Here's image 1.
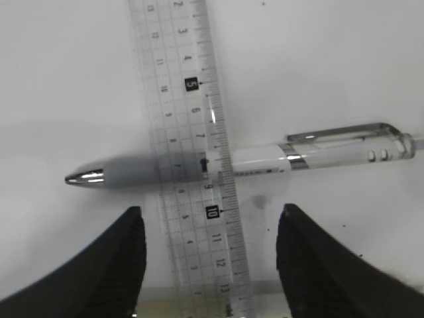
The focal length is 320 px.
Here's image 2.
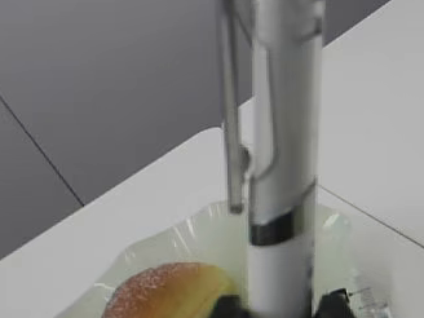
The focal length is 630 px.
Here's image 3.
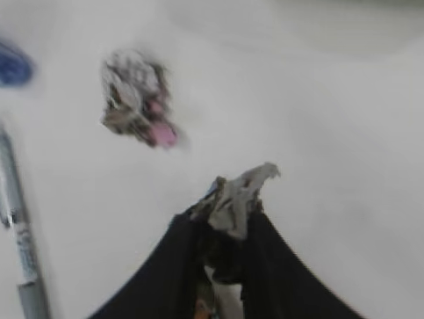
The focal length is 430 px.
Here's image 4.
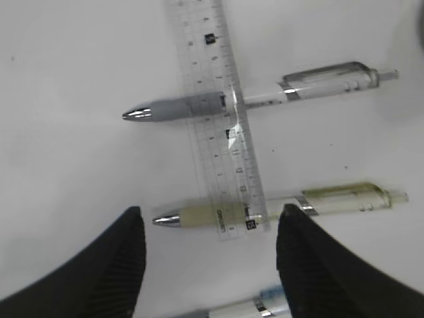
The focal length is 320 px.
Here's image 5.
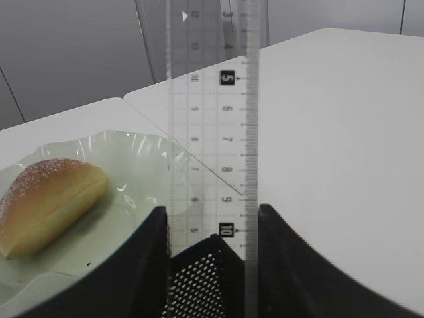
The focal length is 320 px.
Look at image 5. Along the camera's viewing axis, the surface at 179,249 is 13 centimetres out.
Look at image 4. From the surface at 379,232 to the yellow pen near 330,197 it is 4 centimetres.
